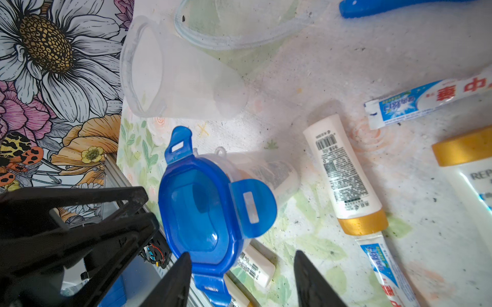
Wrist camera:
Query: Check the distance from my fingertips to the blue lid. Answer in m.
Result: 0.043m
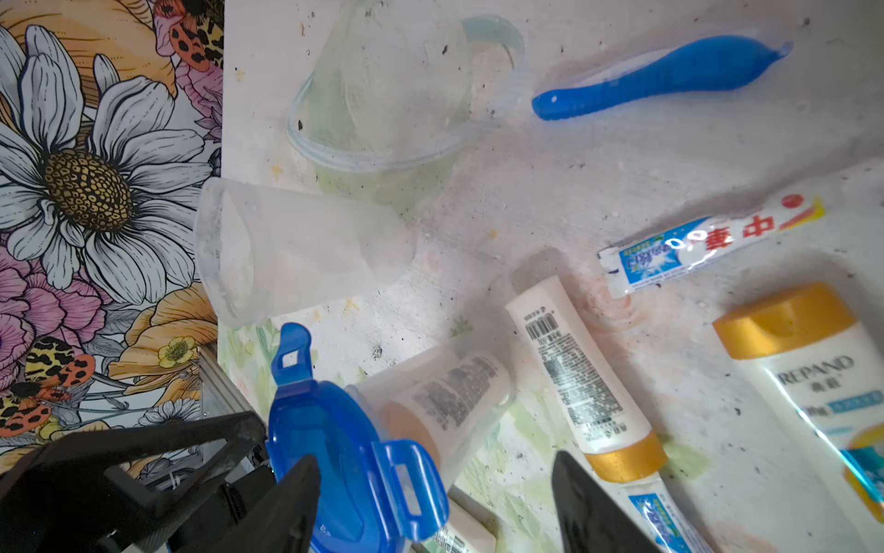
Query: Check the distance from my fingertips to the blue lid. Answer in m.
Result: 0.050m
